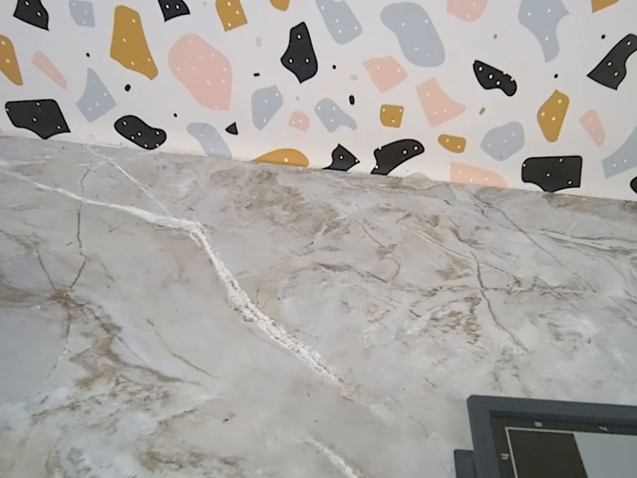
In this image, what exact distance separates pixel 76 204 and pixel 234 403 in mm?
233

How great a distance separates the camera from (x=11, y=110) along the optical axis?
542mm

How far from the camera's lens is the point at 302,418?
239mm

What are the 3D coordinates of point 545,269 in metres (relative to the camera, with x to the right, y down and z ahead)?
(0.164, 0.021, 0.341)

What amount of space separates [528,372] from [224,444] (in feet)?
0.541

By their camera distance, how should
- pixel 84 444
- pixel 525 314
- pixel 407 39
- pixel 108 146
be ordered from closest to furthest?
pixel 84 444
pixel 525 314
pixel 407 39
pixel 108 146

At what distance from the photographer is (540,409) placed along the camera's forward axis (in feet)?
0.626

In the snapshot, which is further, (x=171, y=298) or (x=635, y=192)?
(x=635, y=192)

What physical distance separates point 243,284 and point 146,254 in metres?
0.073

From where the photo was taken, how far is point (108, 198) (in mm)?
415

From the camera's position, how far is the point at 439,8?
42.8 cm

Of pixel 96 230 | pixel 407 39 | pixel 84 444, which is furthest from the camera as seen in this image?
pixel 407 39

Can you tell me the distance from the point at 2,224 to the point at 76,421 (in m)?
0.197

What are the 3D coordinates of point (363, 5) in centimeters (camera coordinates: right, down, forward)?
(4.1, -17.6, 43.9)

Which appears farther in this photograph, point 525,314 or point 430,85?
point 430,85

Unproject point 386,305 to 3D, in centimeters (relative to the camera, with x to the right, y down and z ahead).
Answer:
(4.4, 4.0, 30.9)

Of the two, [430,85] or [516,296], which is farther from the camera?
[430,85]

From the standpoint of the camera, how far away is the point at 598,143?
44.8 centimetres

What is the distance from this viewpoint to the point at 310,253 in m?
0.356

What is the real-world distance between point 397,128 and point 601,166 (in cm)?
19.6

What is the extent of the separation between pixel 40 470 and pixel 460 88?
1.316 ft

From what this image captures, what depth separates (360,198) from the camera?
0.422 m

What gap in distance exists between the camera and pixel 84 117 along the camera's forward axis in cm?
53.2
